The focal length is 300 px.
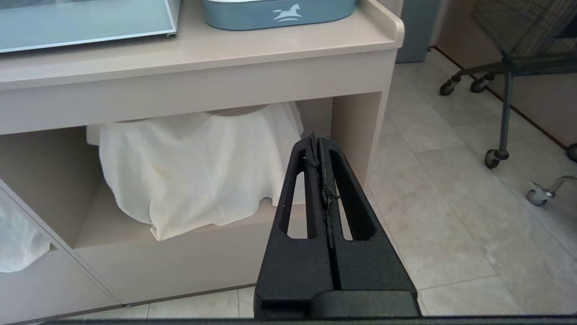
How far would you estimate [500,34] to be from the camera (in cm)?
143.4

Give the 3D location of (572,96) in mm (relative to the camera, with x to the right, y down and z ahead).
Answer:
(1466, -342, 1540)

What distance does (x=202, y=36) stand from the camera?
58.9cm

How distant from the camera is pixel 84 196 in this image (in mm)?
898

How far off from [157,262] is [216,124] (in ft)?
1.626

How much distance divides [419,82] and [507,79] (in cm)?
68.0

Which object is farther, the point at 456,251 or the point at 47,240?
the point at 456,251

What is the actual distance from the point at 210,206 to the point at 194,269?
0.284 meters

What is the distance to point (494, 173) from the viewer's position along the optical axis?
1.479 meters

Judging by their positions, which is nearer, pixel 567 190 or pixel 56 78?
pixel 56 78

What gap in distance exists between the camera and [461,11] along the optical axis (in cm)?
206.6

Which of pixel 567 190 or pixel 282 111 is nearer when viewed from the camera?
pixel 282 111

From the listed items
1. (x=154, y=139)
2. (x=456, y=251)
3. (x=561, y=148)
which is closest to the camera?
(x=154, y=139)

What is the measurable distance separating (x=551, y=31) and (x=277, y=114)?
4.034 ft

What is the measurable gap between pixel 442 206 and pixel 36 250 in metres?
1.472

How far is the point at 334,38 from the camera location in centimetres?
55.6

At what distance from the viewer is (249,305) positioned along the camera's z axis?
1.072 meters

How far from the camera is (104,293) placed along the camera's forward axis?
3.274 ft

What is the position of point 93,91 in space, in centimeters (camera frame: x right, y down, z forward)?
(-33.6, -12.3, 51.9)

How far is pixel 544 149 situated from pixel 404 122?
2.398 ft

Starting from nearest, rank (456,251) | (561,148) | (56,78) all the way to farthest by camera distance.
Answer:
(56,78)
(456,251)
(561,148)

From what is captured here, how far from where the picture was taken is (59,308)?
3.336ft

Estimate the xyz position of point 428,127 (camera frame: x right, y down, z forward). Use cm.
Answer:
(80.0, -19.8, 171.2)
